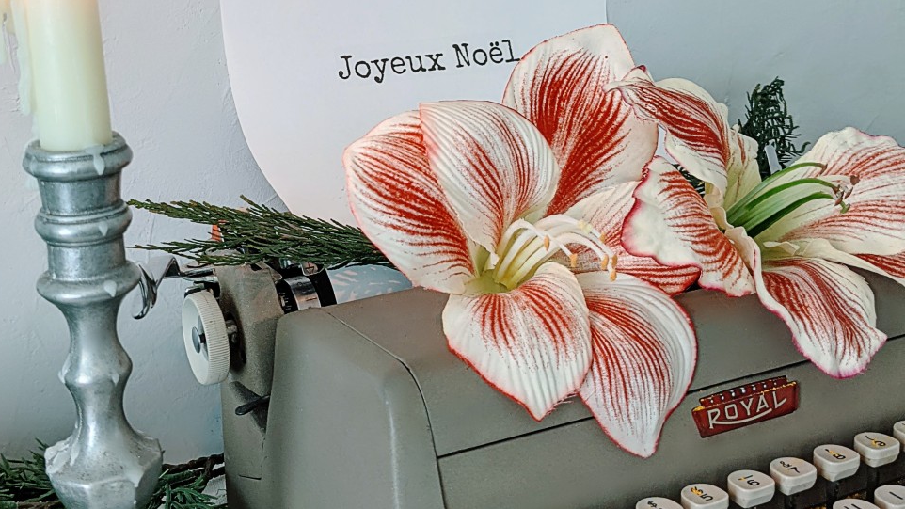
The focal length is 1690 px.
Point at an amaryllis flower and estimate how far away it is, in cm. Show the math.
Pixel: (535, 235)
Edges: (464, 102), (651, 452)
Span in pixels = sqrt((651 - 464)^2 + (452 - 102)^2) = 397 px
Real span: about 15.8 cm
Distance = focal length * real span / span in pixels = 1690 * 15.8 / 397 = 67.3 cm
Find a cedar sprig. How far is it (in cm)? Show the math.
Pixel: (261, 235)
Edges: (132, 204), (387, 260)
Span in pixels = sqrt((387 - 132)^2 + (260 - 204)^2) = 261 px
Real span: about 11.9 cm
Distance = focal length * real span / span in pixels = 1690 * 11.9 / 261 = 77.1 cm
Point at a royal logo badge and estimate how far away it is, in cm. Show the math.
Pixel: (746, 405)
Edges: (693, 420), (798, 389)
Span in pixels = sqrt((798 - 693)^2 + (420 - 389)^2) = 109 px
Real span: about 4.5 cm
Distance = focal length * real span / span in pixels = 1690 * 4.5 / 109 = 69.8 cm
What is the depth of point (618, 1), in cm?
94.8
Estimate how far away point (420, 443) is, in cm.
64.4
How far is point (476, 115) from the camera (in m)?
0.68
